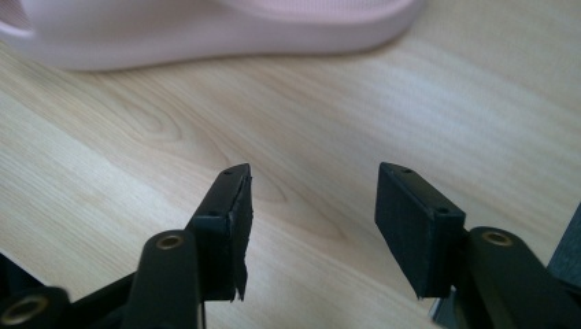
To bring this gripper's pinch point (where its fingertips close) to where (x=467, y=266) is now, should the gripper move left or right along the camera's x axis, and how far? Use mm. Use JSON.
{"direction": "right", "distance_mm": 31}

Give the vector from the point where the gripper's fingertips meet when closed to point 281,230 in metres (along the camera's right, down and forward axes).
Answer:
(-0.014, 0.032, 0.062)

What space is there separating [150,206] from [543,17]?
26.7 centimetres

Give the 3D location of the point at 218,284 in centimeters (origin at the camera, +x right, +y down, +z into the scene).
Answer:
(-1.8, 3.0, 7.4)

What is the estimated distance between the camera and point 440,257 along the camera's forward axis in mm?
73

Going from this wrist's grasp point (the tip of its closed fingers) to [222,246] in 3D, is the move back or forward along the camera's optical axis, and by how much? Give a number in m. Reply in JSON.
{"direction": "back", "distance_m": 0.041}

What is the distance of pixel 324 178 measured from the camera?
177mm

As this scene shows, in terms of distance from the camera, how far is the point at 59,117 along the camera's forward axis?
0.193 meters

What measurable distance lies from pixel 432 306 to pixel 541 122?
12.4 cm

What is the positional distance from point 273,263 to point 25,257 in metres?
0.154

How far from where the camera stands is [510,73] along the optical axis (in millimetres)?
178

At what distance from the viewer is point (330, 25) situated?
0.163 metres

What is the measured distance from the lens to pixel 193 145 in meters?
0.184

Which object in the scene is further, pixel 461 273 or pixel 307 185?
pixel 307 185

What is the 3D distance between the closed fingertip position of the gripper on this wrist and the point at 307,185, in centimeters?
6.5

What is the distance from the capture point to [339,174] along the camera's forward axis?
176 millimetres

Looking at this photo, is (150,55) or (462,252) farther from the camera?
(150,55)

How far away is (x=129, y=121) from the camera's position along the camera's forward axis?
189 millimetres

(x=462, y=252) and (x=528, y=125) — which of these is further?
(x=528, y=125)

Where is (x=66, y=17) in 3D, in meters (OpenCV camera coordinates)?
(-0.112, -0.073, 0.148)

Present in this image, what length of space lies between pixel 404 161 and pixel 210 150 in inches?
4.61

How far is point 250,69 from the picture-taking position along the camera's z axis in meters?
0.189

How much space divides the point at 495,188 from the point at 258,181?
0.450 feet

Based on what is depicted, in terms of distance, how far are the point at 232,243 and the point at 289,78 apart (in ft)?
0.444

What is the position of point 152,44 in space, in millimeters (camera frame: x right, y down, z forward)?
(-78, -68, 168)
